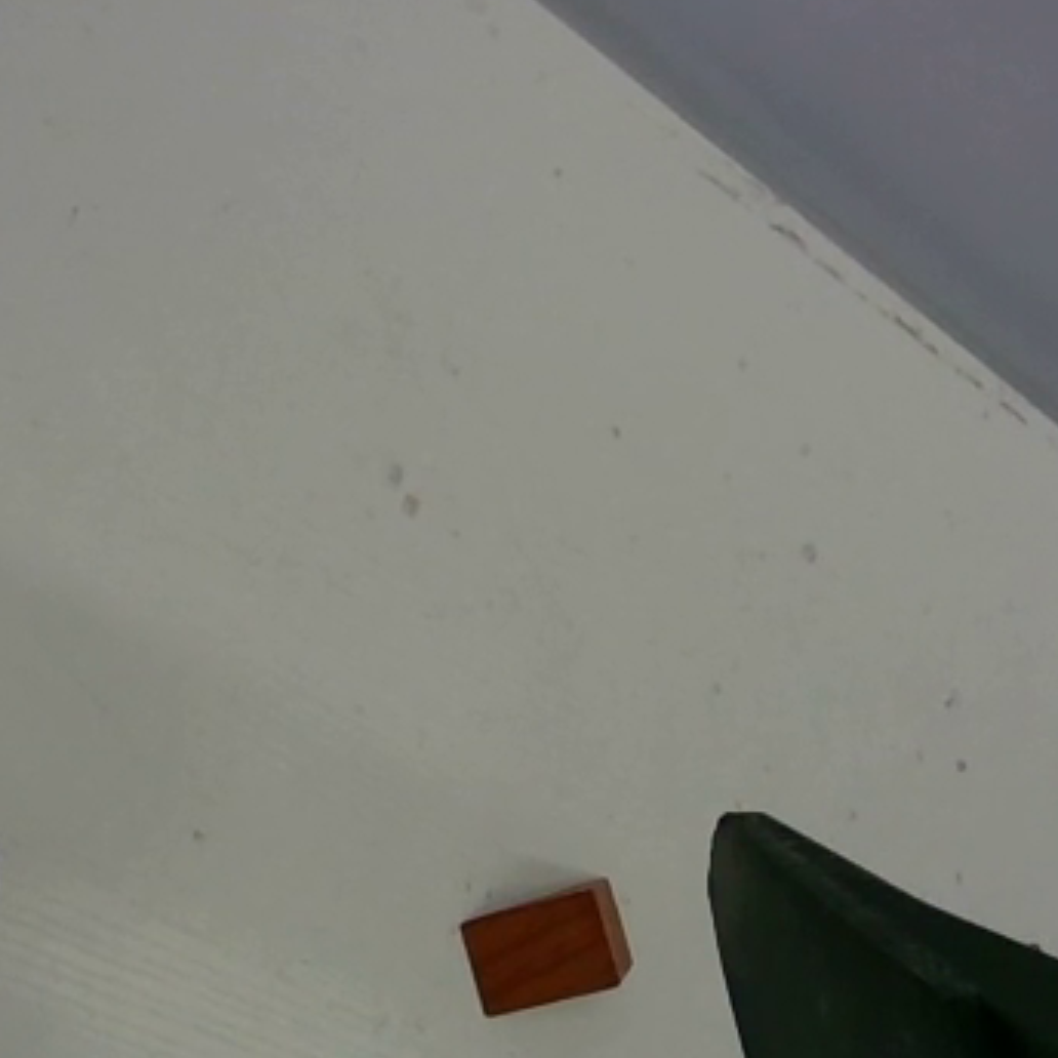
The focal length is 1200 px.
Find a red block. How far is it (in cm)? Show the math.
Position in the image: (548, 948)
Endpoints: (470, 970), (622, 928)
Span in pixels = √((622 - 470)² + (970 - 928)²) = 158 px
Actual span ≈ 4.8 cm
Distance from the camera = focal length × actual span / span in pixels = 1200 × 4.8 / 158 = 36.5 cm
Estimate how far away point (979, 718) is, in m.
0.51
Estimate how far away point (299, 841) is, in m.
0.35
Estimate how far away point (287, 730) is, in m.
0.36
